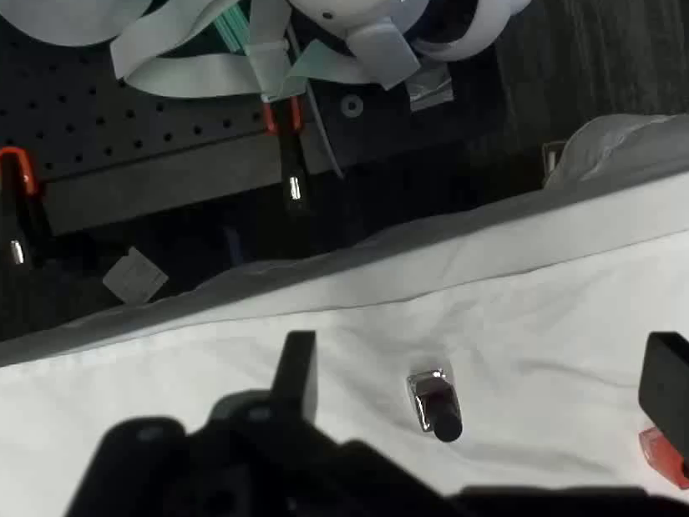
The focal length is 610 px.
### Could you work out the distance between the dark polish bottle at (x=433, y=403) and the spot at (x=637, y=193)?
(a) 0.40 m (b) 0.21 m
(b)

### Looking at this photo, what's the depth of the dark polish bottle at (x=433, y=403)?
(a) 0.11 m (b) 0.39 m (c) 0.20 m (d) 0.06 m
(b)

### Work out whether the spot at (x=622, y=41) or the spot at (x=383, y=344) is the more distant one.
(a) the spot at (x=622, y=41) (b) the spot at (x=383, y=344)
(a)

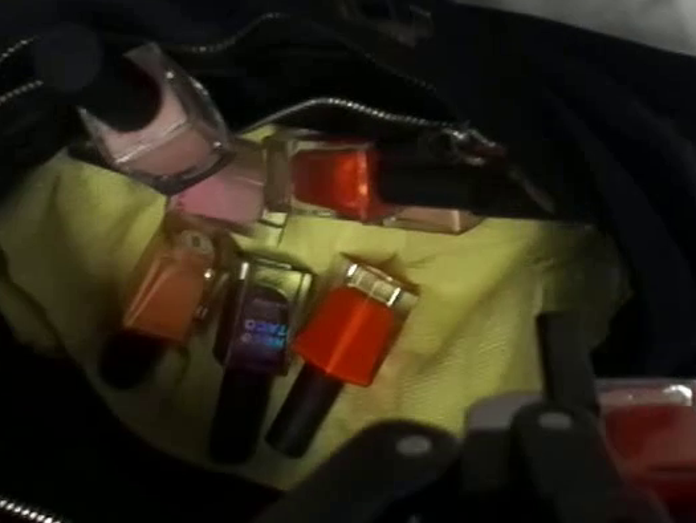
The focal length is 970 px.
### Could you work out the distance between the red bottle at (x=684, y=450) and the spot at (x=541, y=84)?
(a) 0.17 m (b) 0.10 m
(b)

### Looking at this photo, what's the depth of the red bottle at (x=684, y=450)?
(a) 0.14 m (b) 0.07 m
(a)

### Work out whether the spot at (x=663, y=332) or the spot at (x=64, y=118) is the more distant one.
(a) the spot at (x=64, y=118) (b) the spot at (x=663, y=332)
(a)

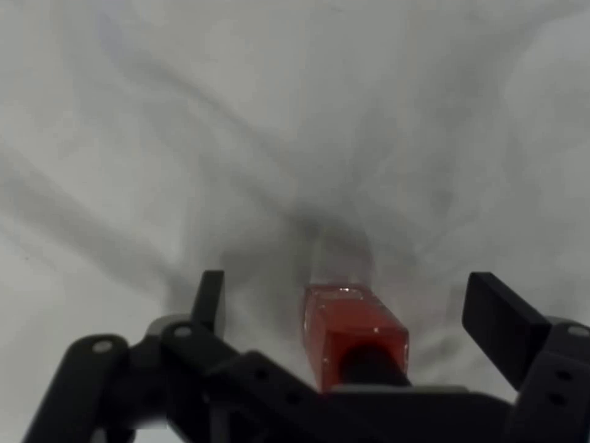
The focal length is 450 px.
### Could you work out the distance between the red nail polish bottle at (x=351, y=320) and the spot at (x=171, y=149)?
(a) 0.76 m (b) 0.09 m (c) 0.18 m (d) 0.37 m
(b)

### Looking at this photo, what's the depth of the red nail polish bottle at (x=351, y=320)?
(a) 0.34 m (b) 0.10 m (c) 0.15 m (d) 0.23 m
(c)

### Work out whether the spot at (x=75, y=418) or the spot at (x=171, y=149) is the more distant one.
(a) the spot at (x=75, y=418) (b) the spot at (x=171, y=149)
(b)

